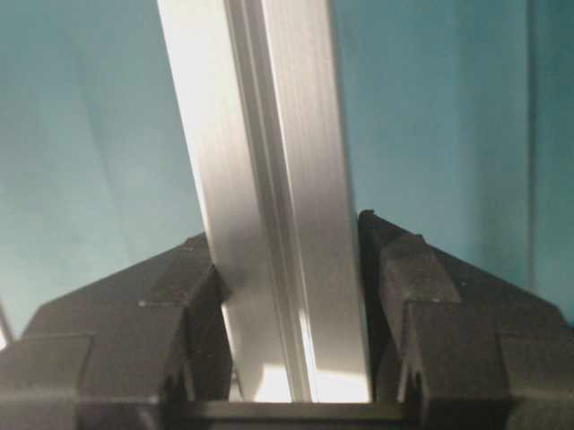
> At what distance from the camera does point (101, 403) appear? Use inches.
That's 2.9 in.
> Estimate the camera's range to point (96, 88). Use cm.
Roughly 42.3 cm from the viewpoint.
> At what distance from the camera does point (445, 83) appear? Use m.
About 0.414 m from the camera.
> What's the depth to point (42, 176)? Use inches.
I'd say 17.6 in.
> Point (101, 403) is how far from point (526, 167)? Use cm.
Close to 42.3 cm.
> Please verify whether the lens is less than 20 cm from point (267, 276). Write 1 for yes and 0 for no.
1
